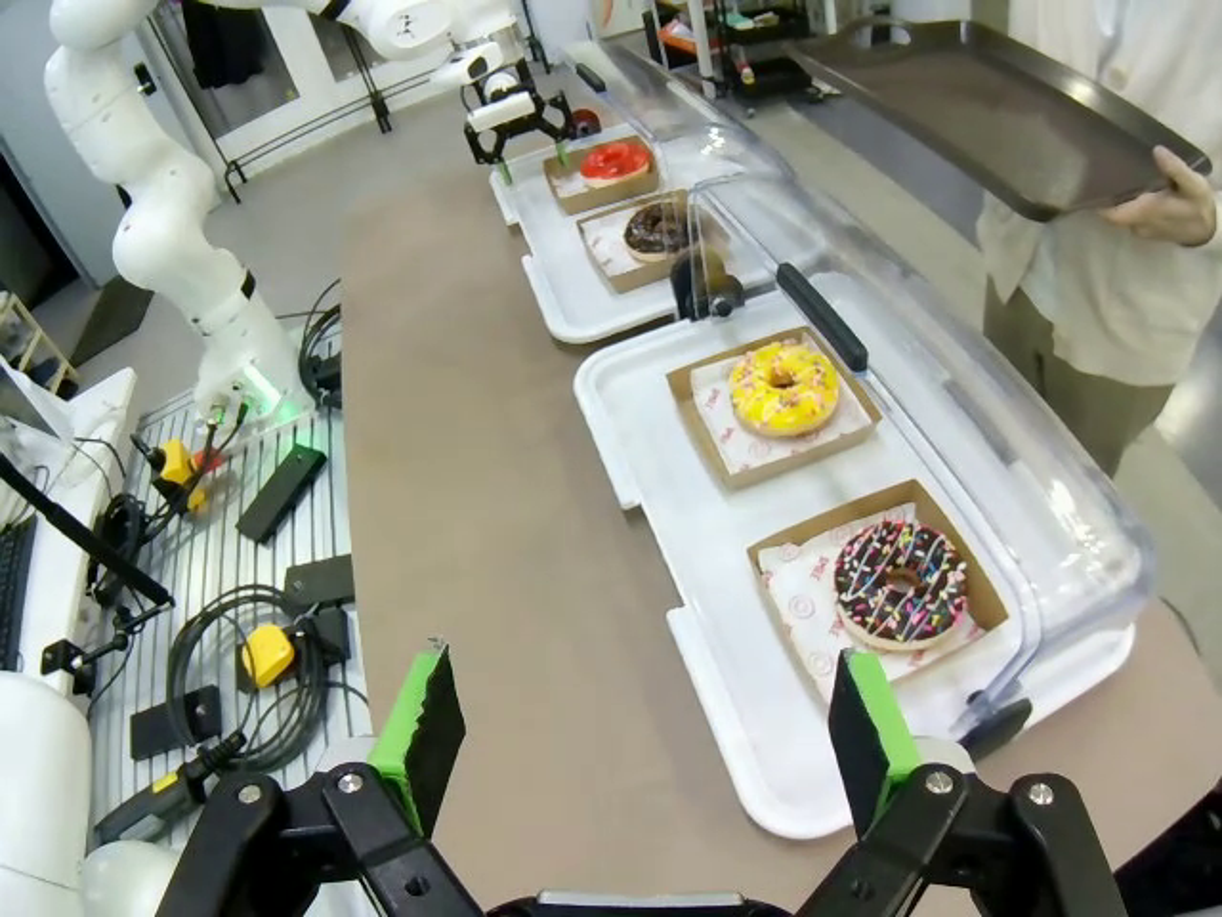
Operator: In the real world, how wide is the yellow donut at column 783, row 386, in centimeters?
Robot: 8.9 cm
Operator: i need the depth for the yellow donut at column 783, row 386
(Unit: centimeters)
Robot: 57.7 cm
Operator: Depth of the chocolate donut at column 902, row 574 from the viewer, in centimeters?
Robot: 43.7 cm
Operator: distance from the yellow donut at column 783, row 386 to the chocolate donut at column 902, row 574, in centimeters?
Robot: 20.6 cm
